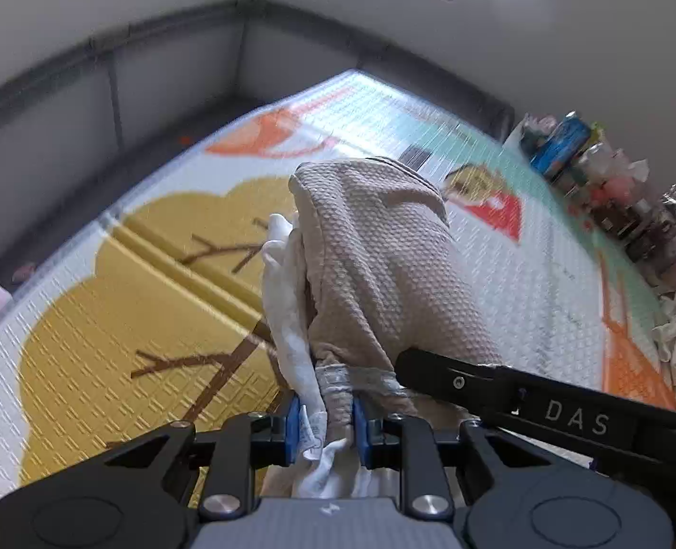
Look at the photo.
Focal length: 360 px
What distance separates the spot at (352, 50) from the camera? No need to be exact.
=> 128 centimetres
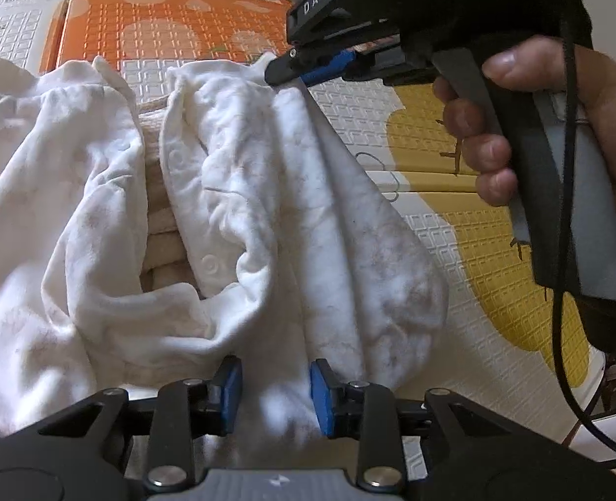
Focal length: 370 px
What distance separates the spot at (80, 258) from the camera? No need to be exact.
=> 12 centimetres
